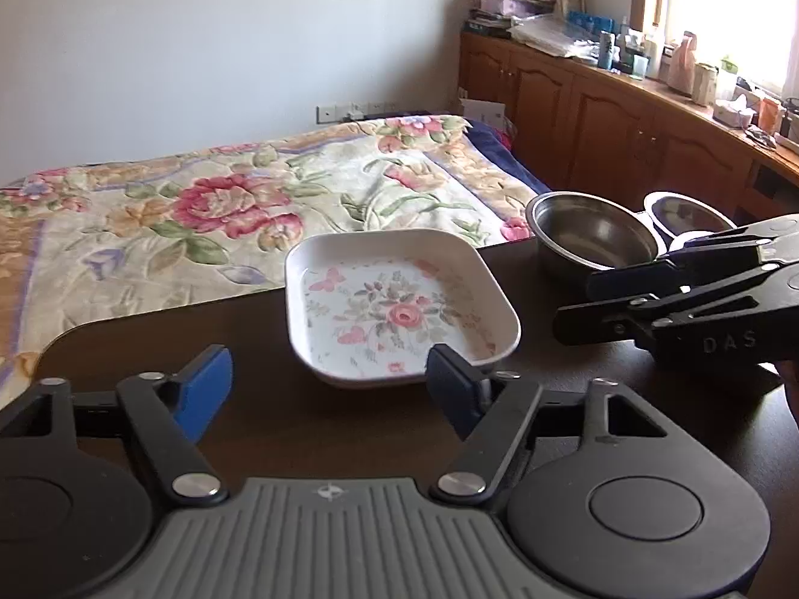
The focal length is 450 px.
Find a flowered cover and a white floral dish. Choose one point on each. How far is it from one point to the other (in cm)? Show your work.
Flowered cover: at (78, 243), depth ≈ 81.4 cm
White floral dish: at (373, 300), depth ≈ 31.7 cm
Gap across the image ≈ 55.4 cm
Depth gap = 81.4 − 31.7 = 49.7 cm
Distance = √(gap across the image² + depth gap²) = √(55.4² + 49.7²) = 74.4 cm
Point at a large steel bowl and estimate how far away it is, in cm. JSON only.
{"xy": [584, 232], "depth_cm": 37.3}
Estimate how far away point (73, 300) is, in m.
0.676
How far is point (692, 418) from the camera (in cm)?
21.5
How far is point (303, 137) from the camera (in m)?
1.293
